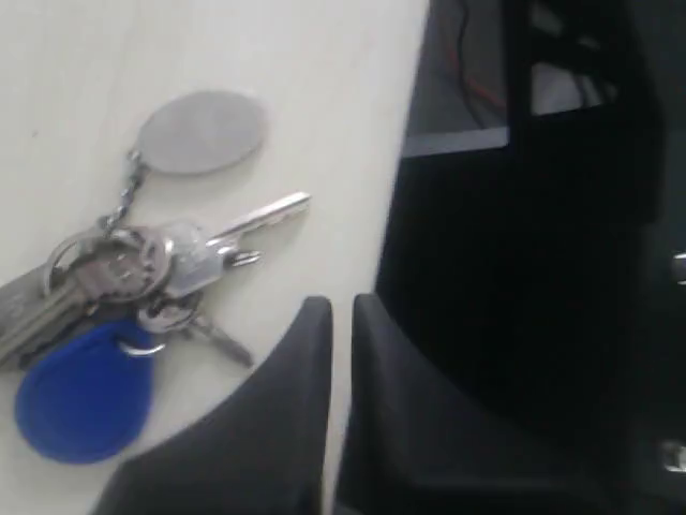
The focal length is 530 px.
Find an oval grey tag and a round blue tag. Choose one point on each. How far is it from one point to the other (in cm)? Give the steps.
Oval grey tag: at (202, 131), depth: about 15.5 cm
Round blue tag: at (87, 392), depth: about 13.6 cm
Difference in the image plane: about 7.5 cm
Depth difference = 15.5 - 13.6 = 1.9 cm
Straight-line distance = sqrt(difference in the image plane^2 + depth difference^2) = sqrt(7.5^2 + 1.9^2) = 7.7 cm
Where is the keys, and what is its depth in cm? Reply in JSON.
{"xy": [130, 269], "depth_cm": 14.2}
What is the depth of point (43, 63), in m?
0.151
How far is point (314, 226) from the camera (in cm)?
15.9
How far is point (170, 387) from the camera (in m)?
0.144
